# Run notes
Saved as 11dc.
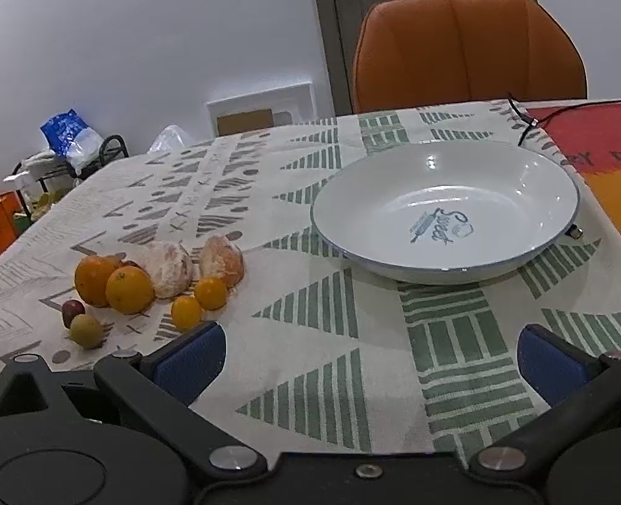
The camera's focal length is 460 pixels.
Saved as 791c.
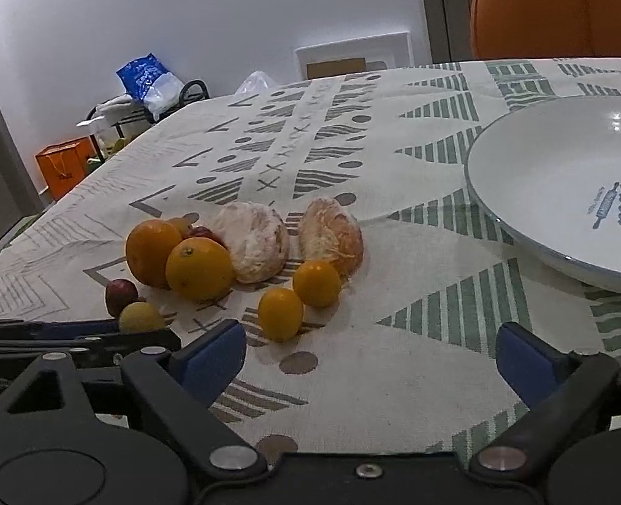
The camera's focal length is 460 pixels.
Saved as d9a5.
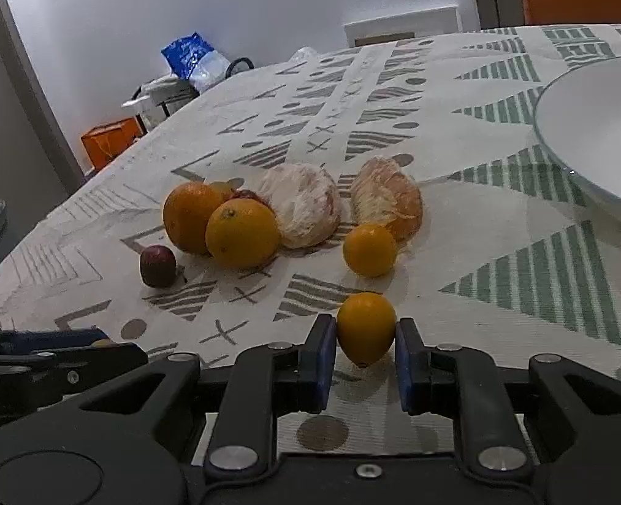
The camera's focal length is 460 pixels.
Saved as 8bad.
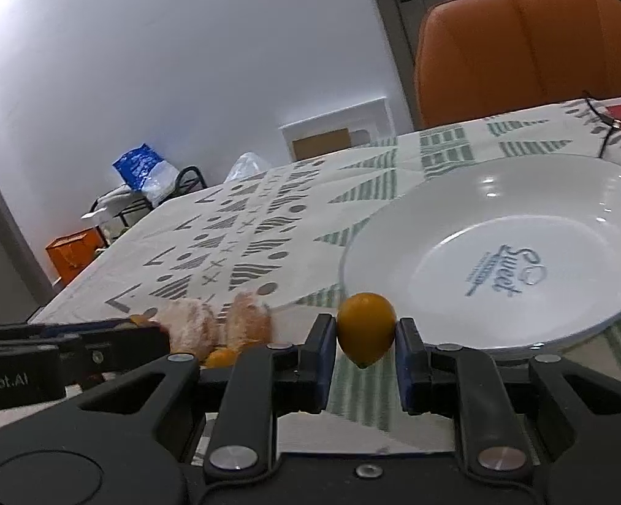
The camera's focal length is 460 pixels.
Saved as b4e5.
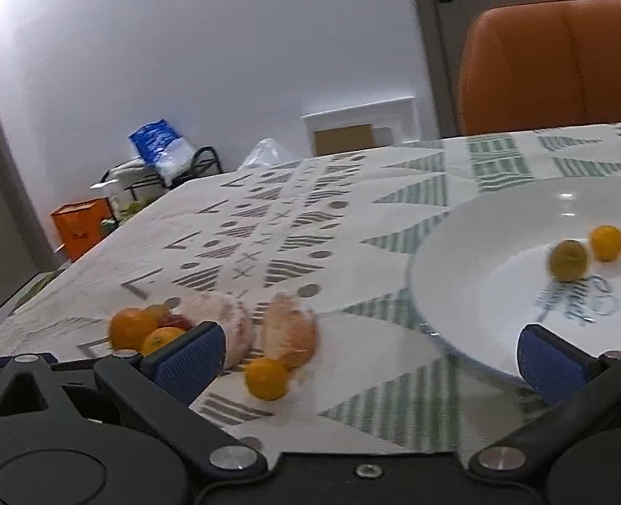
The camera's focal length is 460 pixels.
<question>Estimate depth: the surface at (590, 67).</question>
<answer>67cm from the camera.</answer>
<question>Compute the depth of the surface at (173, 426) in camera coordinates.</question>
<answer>Somewhere near 7cm.</answer>
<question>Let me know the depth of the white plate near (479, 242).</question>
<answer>It's roughly 30cm from the lens.</answer>
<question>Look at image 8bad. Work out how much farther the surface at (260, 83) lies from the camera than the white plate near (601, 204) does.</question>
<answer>Around 159cm, I think.</answer>
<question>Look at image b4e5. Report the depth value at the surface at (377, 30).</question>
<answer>The depth is 161cm.</answer>
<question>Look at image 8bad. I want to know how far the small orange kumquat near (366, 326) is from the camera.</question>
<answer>The depth is 14cm.</answer>
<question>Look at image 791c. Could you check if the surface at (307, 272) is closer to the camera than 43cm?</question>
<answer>yes</answer>
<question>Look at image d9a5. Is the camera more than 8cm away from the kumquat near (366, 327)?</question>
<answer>yes</answer>
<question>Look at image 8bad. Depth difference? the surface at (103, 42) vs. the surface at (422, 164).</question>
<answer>By about 143cm.</answer>
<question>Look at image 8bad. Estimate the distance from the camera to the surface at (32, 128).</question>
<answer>It's roughly 228cm from the lens.</answer>
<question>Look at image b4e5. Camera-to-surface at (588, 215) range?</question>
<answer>It's roughly 28cm from the lens.</answer>
